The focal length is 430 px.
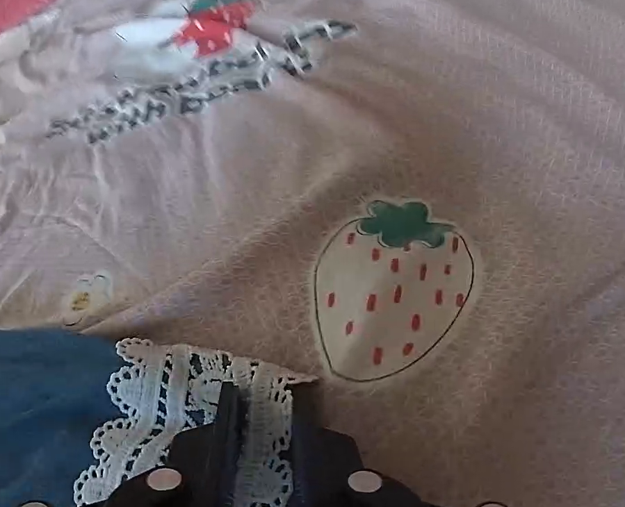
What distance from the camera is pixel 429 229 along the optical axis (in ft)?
0.475

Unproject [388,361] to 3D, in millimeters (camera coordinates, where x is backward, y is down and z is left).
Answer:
(-123, 32, -23)

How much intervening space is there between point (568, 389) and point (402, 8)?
0.222 m

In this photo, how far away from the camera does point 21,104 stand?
0.359m

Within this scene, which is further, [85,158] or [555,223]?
[85,158]

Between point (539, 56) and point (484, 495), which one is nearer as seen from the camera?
point (484, 495)

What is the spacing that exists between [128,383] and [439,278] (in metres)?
0.105

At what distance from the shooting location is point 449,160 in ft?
0.521

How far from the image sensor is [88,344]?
0.137 m

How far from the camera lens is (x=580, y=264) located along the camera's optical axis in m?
0.124

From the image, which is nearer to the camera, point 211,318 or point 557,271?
point 557,271

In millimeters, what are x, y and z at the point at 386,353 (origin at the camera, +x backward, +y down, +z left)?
(-124, 30, -23)

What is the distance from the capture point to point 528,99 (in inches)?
6.44

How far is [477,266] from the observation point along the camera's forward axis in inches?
5.24

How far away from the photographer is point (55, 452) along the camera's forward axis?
119 mm

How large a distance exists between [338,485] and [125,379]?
80mm

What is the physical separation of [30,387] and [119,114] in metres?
0.207
